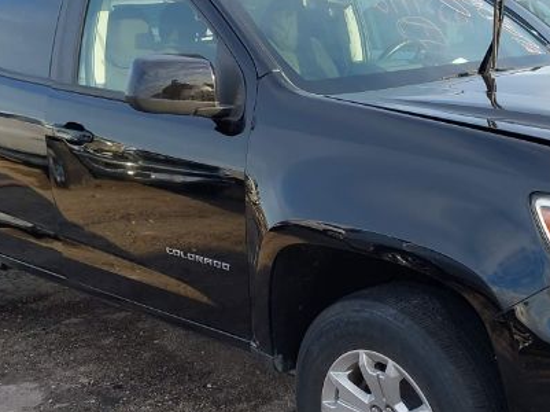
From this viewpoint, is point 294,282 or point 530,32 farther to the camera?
point 530,32

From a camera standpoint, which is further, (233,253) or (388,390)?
(233,253)

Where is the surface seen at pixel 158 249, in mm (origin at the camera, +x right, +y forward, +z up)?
(-411, 3319, -154)

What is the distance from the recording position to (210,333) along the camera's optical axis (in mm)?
3255

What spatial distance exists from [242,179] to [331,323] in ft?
1.87

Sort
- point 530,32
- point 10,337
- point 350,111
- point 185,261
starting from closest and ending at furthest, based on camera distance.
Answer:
point 350,111 → point 185,261 → point 530,32 → point 10,337

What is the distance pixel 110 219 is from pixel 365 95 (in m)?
1.16

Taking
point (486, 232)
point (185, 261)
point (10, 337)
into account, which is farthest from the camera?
point (10, 337)

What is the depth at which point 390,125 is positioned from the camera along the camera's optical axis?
251 cm

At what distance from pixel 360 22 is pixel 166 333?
6.83ft

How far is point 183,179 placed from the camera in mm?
3118

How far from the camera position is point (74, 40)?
3.79 metres

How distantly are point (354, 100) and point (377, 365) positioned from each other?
0.79 metres

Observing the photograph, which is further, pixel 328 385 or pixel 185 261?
pixel 185 261

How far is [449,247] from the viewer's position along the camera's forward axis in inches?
88.7

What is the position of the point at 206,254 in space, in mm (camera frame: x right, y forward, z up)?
(-229, 3130, -165)

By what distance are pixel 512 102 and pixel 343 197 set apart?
1.95 ft

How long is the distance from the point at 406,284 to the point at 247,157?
26.8 inches

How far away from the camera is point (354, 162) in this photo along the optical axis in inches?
100

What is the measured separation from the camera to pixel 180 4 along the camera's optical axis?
3.36 metres

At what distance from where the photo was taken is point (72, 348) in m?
4.66

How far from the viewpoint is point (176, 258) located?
3258 millimetres

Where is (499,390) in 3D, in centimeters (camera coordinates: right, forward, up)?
(58, 230, -47)
